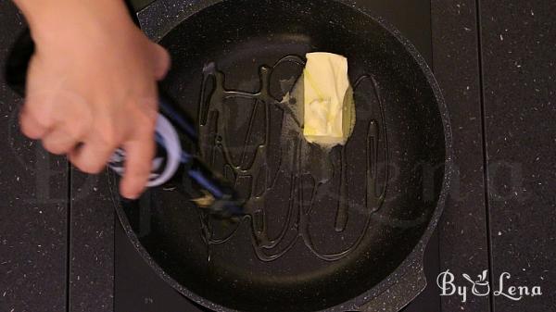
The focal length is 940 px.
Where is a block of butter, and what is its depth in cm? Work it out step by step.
Pixel: (327, 100)
Edges: (324, 53), (330, 146)
Size in pixels = sqrt((330 - 324)^2 + (146 - 53)^2) = 93 px
True size: about 7.5 cm
Depth = focal length * true size / size in pixels = 940 * 7.5 / 93 = 75.8 cm
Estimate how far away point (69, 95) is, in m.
0.599
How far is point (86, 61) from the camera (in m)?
0.595
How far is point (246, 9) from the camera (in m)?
0.761
